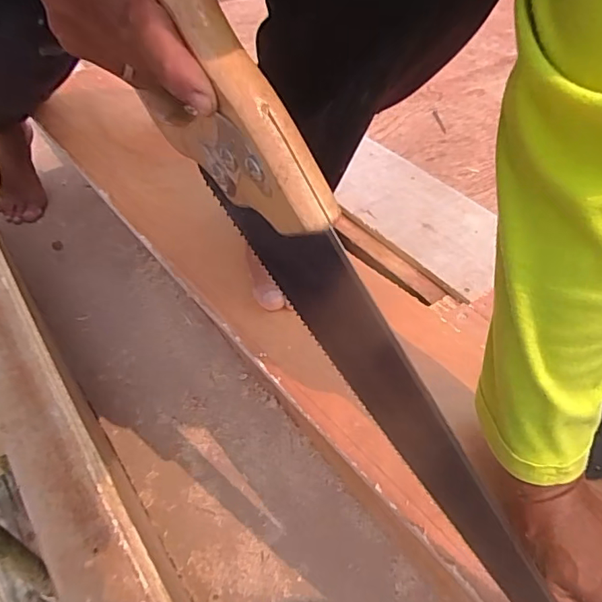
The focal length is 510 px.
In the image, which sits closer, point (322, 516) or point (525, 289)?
point (525, 289)

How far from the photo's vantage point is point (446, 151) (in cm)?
76.2

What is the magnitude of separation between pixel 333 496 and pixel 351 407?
0.22 m

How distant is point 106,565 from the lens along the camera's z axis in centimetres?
37.8

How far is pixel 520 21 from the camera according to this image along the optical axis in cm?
20.0

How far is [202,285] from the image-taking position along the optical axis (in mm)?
551

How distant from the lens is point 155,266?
0.91m

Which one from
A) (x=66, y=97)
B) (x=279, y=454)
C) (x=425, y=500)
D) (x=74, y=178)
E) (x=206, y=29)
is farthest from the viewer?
(x=74, y=178)

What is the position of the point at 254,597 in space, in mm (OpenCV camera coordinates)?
(-46, 309, 519)

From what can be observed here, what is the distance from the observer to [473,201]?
0.64 meters

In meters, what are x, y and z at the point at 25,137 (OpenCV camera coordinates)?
(-0.519, -0.309, 1.037)

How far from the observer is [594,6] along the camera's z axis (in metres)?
0.17

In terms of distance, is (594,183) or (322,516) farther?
(322,516)

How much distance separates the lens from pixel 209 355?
75.2cm

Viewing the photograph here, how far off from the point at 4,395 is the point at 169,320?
0.33 metres

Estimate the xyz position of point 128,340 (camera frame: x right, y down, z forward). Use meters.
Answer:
(-0.258, 0.063, 0.797)

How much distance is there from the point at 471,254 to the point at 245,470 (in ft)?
1.24

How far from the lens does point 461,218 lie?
619 millimetres

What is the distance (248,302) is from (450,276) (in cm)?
22.4

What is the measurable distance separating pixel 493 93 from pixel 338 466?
70.4cm

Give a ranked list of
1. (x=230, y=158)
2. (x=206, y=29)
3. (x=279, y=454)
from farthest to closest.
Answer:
1. (x=279, y=454)
2. (x=230, y=158)
3. (x=206, y=29)

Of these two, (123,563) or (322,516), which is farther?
(322,516)

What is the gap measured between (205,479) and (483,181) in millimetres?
532
